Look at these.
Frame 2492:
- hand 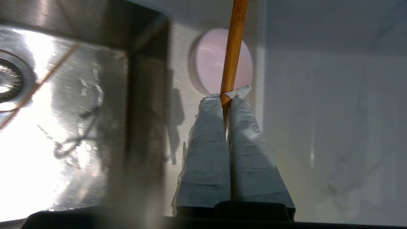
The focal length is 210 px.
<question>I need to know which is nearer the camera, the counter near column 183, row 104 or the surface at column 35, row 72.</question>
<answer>The counter near column 183, row 104</answer>
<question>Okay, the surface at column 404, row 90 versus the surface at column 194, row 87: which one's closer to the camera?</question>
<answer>The surface at column 404, row 90</answer>
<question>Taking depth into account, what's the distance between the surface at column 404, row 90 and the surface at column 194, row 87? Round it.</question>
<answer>12 in</answer>
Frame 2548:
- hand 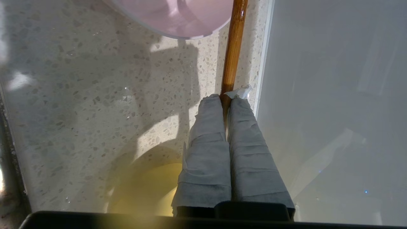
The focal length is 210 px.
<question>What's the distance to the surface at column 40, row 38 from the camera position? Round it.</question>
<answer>4 in</answer>
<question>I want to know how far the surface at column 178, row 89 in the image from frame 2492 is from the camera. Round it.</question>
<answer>15 in</answer>
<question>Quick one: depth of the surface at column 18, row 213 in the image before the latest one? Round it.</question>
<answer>16 in</answer>
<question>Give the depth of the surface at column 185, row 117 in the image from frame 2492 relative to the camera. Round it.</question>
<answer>15 in</answer>
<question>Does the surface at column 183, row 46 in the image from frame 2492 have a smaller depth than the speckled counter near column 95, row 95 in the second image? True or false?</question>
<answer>False</answer>
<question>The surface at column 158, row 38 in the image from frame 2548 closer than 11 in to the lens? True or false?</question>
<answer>True</answer>
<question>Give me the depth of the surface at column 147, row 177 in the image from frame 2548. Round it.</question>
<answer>7 in</answer>
